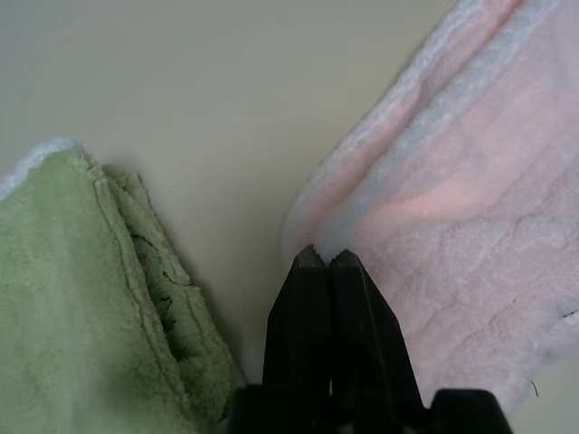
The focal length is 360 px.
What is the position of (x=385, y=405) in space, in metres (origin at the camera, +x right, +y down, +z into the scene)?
(0.016, 0.031, 0.060)

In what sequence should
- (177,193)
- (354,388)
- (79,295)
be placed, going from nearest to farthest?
1. (354,388)
2. (79,295)
3. (177,193)

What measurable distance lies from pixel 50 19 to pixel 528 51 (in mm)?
279

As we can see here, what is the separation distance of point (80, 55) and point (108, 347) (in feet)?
0.657

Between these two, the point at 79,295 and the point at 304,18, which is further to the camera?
the point at 304,18

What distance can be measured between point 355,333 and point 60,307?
3.80 inches

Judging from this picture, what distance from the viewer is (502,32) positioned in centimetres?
14.3

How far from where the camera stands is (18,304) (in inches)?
4.86

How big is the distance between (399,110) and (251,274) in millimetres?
97

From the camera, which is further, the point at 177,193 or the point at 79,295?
the point at 177,193

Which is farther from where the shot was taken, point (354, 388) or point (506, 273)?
point (506, 273)

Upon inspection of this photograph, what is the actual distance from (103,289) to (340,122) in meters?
0.129

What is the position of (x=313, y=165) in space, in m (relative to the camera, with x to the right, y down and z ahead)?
(0.012, -0.027, 0.177)

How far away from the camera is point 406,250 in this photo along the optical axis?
0.135 metres

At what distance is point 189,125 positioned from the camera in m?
0.196

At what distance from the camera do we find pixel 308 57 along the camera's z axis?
194 mm

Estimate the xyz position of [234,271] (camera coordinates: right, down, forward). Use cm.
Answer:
(-2.6, 2.4, 17.2)

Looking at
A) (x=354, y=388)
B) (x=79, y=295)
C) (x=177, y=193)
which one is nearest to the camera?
(x=354, y=388)

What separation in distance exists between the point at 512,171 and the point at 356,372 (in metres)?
0.109

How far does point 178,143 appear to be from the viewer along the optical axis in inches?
7.66

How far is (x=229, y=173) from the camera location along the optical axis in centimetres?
18.5

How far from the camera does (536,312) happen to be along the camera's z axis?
128 mm

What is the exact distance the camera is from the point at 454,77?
143 millimetres
